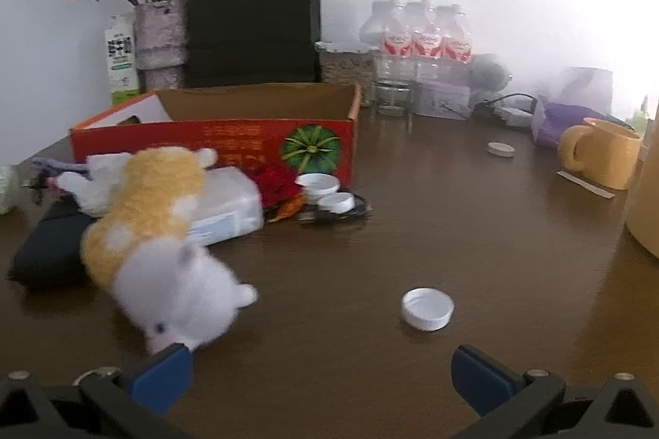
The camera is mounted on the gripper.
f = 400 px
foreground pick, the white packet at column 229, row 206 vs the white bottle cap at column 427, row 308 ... white bottle cap
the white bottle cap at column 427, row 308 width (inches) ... 1.3
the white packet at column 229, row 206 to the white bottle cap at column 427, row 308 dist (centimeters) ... 16.3
